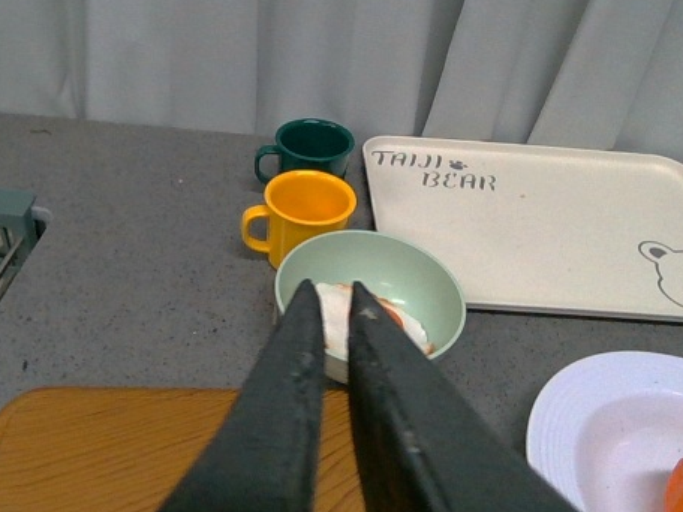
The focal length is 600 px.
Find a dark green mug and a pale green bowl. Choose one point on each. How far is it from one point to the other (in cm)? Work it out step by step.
Dark green mug: pixel (319, 144), depth: about 60.3 cm
Pale green bowl: pixel (399, 271), depth: about 46.7 cm
Gap across the image: about 12.1 cm
Depth gap = 60.3 - 46.7 = 13.6 cm
Distance = sqrt(gap across the image^2 + depth gap^2) = sqrt(12.1^2 + 13.6^2) = 18.2 cm
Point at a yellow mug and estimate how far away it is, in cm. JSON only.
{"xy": [306, 204], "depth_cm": 52.3}
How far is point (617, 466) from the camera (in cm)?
37.1
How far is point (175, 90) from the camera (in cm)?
69.9
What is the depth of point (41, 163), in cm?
65.1
